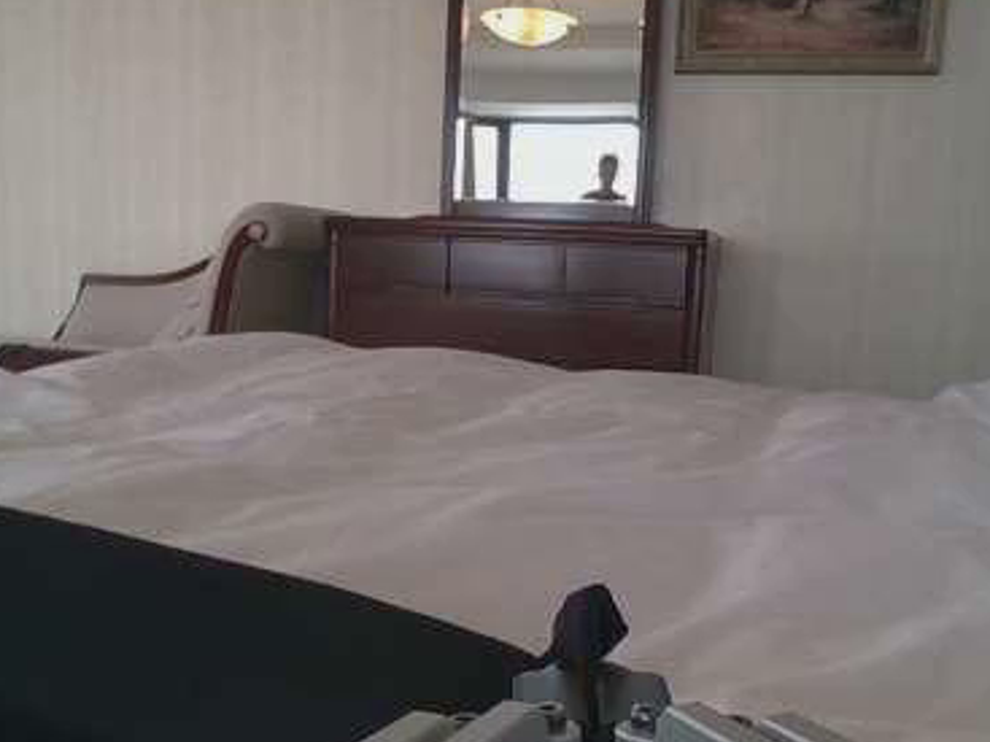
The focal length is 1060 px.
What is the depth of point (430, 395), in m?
1.102
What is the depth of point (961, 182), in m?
3.177
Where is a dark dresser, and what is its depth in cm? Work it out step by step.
Pixel: (548, 292)
Edges: (330, 284), (707, 300)
Size in the image = sqrt((707 - 330)**2 + (300 - 284)**2) = 377 px
Actual size ~ 113.4 cm
Distance = focal length * actual size / size in the image = 1060 * 113.4 / 377 = 318.8 cm
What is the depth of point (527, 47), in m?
3.388
